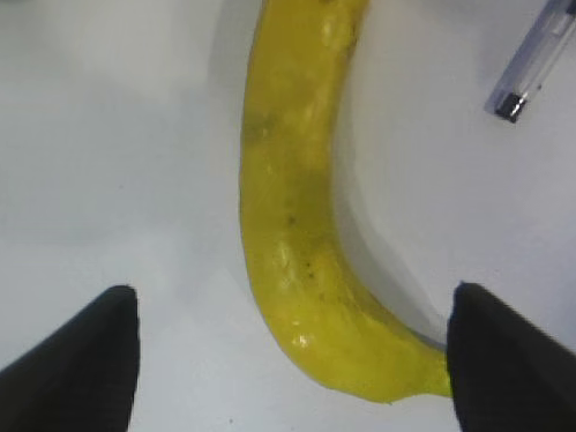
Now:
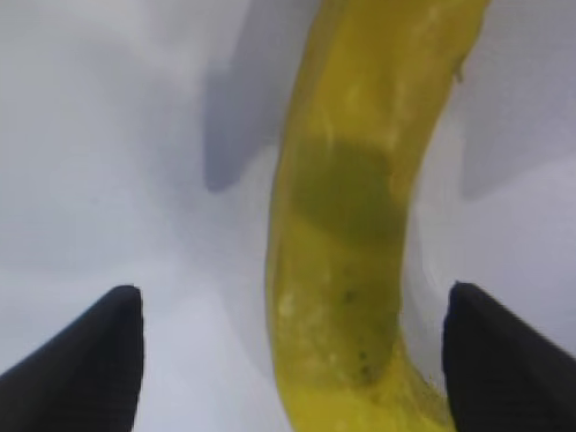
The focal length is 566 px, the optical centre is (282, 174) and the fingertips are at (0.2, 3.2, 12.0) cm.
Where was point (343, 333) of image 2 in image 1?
[291, 248]
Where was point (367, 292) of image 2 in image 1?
[304, 216]
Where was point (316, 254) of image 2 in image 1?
[265, 193]
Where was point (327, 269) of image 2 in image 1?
[275, 206]
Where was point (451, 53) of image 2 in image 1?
[337, 46]
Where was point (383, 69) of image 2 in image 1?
[292, 61]
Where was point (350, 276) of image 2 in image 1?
[290, 206]
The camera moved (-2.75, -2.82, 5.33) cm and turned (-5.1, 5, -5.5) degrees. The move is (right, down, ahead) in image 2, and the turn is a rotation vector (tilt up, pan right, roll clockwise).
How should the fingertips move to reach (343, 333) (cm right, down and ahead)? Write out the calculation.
Same point in image 1: (291, 248)
Lens distortion: small
Without the rotation = (291, 248) rotated by (5.1, -5, 5.5) degrees = (237, 196)
Disparity in y = 196 - 333 = -137 px
Pixels from centre = 196 - 174 = 22 px
Depth = (focal length * move down - pixels from centre * move ahead) / disparity = (566 * (-2.82) - 22 * 5.33) / (-137) = (-1596.12 - 117.26) / (-137) = -1713.38 / (-137) = 12.5 cm
Right of the camera = (x - centre x) * depth / focal length = (343 - 282) * 12.5 / 566 = 1.3 cm
Down from the camera = (y - centre y) * depth / focal length = (333 - 174) * 12.5 / 566 = 3.5 cm
Offset = (right, down, depth) - fingertips = (1.3, 3.5, 12.5) - (0.2, 3.2, 12.0) = (1.1, 0.3, 0.5) cm
Between the fingers? yes
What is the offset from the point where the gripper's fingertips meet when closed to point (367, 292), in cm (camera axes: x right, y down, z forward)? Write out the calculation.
Same point in image 1: (304, 216)
Lens distortion: small
Without the rotation = (304, 216) rotated by (5.1, -5, 5.5) degrees = (253, 165)
Disparity in y = 165 - 292 = -127 px
Pixels from centre = 165 - 174 = -9 px
Depth = (focal length * move down - pixels from centre * move ahead) / disparity = (566 * (-2.82) - (-9) * 5.33) / (-127) = (-1596.12 - (-47.97)) / (-127) = -1548.15 / (-127) = 12.2 cm
Right of the camera = (x - centre x) * depth / focal length = (367 - 282) * 12.2 / 566 = 1.8 cm
Down from the camera = (y - centre y) * depth / focal length = (292 - 174) * 12.2 / 566 = 2.5 cm
Offset = (right, down, depth) - fingertips = (1.8, 2.5, 12.2) - (0.2, 3.2, 12.0) = (1.6, -0.7, 0.2) cm
Between the fingers? yes
